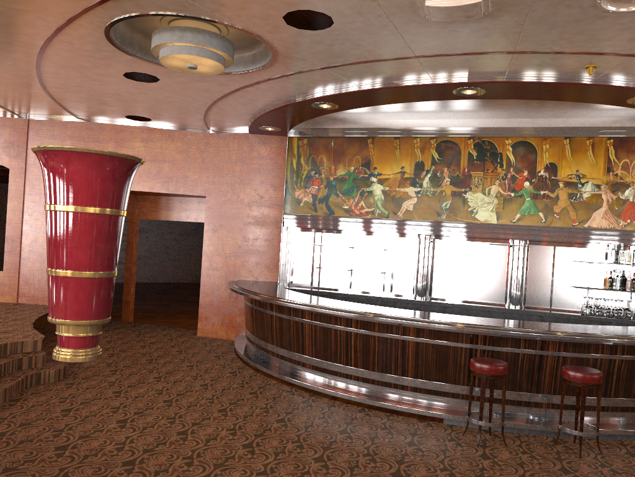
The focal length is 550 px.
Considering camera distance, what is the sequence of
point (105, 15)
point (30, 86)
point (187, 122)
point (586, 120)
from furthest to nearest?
point (187, 122) → point (586, 120) → point (30, 86) → point (105, 15)

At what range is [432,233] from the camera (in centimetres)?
867

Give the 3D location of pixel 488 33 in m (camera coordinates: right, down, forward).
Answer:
(1.45, -1.79, 4.64)

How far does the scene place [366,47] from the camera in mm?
5141

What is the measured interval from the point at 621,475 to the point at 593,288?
3947mm

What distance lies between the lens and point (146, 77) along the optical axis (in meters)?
7.62

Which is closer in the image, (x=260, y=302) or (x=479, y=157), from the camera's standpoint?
(x=260, y=302)

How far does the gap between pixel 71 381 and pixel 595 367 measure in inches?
223

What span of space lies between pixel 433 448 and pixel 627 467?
1.65 m

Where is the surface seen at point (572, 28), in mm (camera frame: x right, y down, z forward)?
(2049, -1747, 4416)

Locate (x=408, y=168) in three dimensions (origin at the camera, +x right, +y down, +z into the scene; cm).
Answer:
(146, -125, 882)

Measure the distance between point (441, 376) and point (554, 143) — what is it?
14.2 feet

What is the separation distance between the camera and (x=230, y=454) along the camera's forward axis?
445cm

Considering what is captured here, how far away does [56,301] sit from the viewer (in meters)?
1.95

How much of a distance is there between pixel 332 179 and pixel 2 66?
4.93 meters

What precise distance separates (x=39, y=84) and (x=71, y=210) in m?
6.39

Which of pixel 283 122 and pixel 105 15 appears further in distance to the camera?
pixel 283 122

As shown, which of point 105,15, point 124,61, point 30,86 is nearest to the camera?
point 105,15

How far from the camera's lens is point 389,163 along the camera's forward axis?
892cm

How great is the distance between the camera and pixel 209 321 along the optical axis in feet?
31.4

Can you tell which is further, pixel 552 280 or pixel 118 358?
pixel 552 280

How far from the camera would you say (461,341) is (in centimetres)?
568

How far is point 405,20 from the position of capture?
14.7ft
